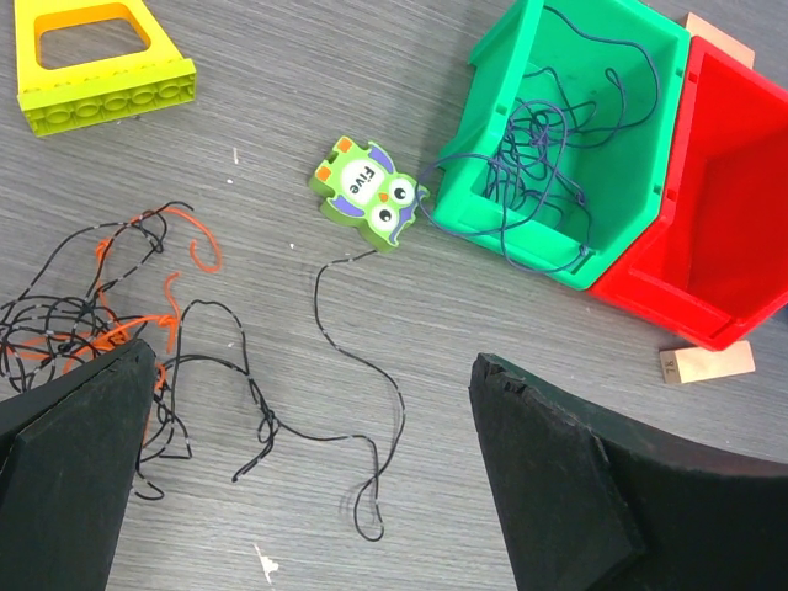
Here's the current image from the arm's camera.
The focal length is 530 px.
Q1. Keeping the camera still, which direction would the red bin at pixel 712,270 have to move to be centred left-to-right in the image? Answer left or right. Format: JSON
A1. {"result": "left"}

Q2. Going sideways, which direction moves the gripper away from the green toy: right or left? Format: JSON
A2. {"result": "left"}

